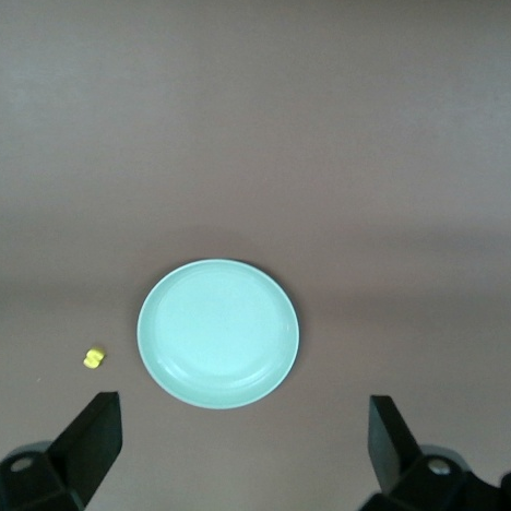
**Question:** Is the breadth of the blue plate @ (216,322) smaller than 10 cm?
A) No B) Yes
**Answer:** A

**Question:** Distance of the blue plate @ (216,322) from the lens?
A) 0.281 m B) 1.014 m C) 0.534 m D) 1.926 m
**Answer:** C

